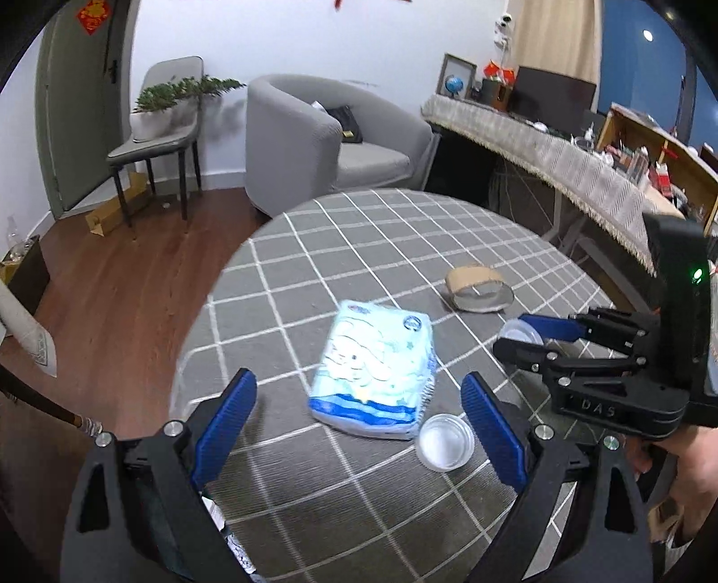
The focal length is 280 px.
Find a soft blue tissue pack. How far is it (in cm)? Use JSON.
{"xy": [377, 369], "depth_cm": 13.8}
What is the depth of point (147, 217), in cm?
109.1
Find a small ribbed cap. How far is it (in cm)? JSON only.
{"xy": [444, 441], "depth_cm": 12.2}
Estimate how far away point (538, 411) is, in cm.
14.6
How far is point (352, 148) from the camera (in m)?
1.045
